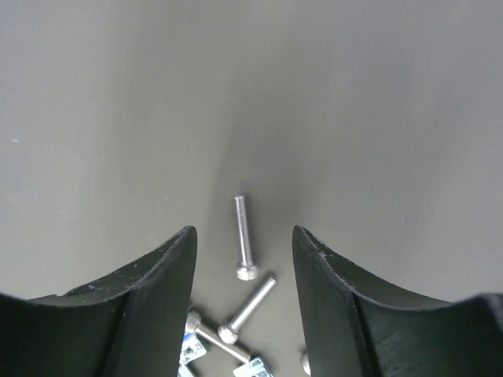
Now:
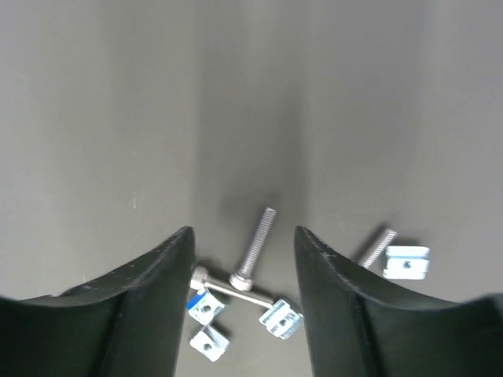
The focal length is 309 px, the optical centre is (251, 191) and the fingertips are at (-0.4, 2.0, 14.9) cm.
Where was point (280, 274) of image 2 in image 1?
[262, 333]
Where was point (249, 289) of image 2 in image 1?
[233, 343]
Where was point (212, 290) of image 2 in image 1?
[199, 336]
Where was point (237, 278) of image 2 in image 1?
[226, 331]
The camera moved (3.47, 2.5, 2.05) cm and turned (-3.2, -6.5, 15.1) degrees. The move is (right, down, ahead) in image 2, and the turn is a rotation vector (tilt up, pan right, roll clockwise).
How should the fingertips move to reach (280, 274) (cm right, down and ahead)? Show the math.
Same point in image 1: (262, 333)
Lens distortion: small
Without the rotation = (262, 333) rotated by (3.2, 6.5, -15.1) degrees = (331, 303)
Parallax in x = 331 - 280 = 51 px
Pixels from centre = 331 - 251 = 80 px
Depth = (focal length * move right - pixels from centre * move ahead) / parallax = (309 * 3.47 - 80 * 2.05) / 51 = (1072.23 - 164) / 51 = 908.23 / 51 = 17.8 cm
Right of the camera = (x - centre x) * depth / focal length = (280 - 251) * 17.8 / 309 = 1.7 cm
Down from the camera = (y - centre y) * depth / focal length = (274 - 191) * 17.8 / 309 = 4.8 cm
From the fingertips = (right, down, depth) - fingertips = (1.7, 4.8, 17.8) - (-0.4, 2.0, 14.9) = (2.1, 2.8, 2.9) cm
Would the fingertips close on that exact spot? no
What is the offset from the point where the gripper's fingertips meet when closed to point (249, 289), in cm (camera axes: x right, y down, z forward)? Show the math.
Same point in image 1: (233, 343)
Lens distortion: small
Without the rotation = (233, 343) rotated by (3.2, 6.5, -15.1) degrees = (305, 318)
Parallax in x = 305 - 249 = 56 px
Pixels from centre = 305 - 251 = 54 px
Depth = (focal length * move right - pixels from centre * move ahead) / parallax = (309 * 3.47 - 54 * 2.05) / 56 = (1072.23 - 110.7) / 56 = 961.53 / 56 = 17.2 cm
Right of the camera = (x - centre x) * depth / focal length = (249 - 251) * 17.2 / 309 = -0.1 cm
Down from the camera = (y - centre y) * depth / focal length = (289 - 191) * 17.2 / 309 = 5.5 cm
From the fingertips = (right, down, depth) - fingertips = (-0.1, 5.5, 17.2) - (-0.4, 2.0, 14.9) = (0.3, 3.5, 2.3) cm
Would the fingertips close on that exact spot? no
